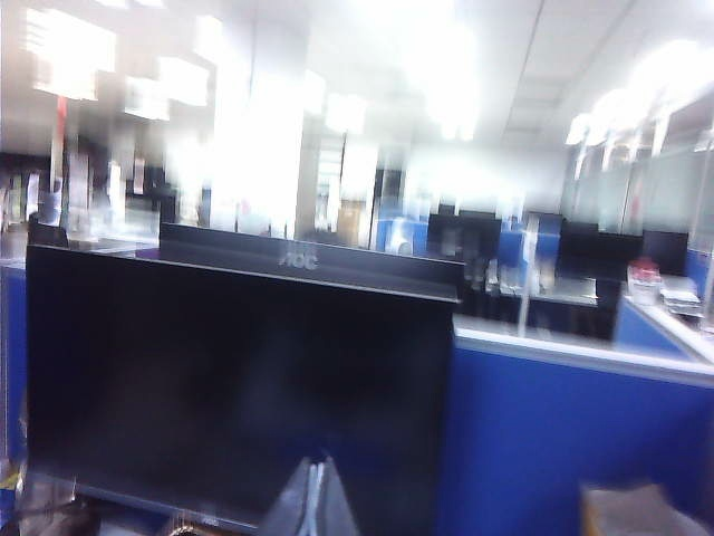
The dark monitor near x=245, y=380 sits 0.68 m from the camera.
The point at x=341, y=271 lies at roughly 0.86 m from the camera.
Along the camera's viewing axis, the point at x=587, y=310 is 2.88 m out.
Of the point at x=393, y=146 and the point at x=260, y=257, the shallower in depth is the point at x=260, y=257.
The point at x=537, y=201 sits 3.93 m from the camera.
